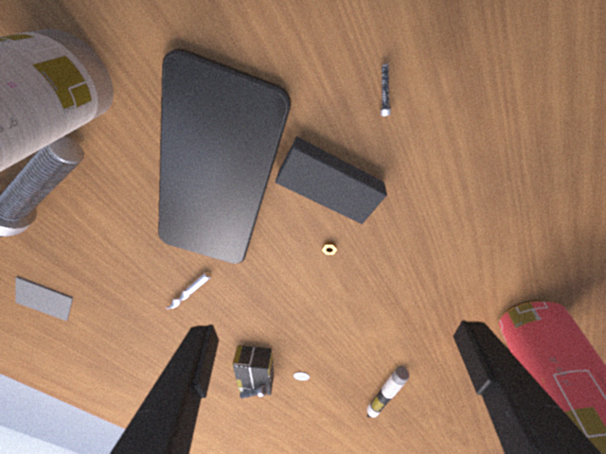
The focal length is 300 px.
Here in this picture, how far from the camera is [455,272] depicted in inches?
9.60

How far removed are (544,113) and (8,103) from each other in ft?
0.822

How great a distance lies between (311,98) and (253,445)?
0.672 metres

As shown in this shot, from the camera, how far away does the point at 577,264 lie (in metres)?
0.227

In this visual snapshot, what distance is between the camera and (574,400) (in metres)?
0.197

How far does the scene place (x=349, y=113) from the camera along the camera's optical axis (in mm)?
171

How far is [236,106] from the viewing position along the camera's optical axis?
16.6cm

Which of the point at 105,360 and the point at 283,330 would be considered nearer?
the point at 283,330

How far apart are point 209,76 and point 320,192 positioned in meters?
0.088

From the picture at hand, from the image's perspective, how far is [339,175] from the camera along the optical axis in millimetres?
178

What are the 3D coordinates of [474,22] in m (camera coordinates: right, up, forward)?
(0.080, 0.096, 0.140)

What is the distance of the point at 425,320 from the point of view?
0.943ft

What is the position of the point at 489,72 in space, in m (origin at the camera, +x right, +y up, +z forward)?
(0.095, 0.079, 0.152)

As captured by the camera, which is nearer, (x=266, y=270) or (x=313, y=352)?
(x=266, y=270)

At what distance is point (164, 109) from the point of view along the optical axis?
171 mm

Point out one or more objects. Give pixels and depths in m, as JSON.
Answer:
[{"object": "phone", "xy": [215, 153], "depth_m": 0.186}, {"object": "box", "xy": [253, 368], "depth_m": 0.330}, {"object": "can", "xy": [560, 362], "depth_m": 0.214}, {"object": "block", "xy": [330, 182], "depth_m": 0.182}, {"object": "bolt", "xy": [385, 91], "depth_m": 0.158}, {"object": "nut", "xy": [328, 250], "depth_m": 0.237}]

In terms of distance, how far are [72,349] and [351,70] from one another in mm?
473

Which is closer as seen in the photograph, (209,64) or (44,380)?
(209,64)
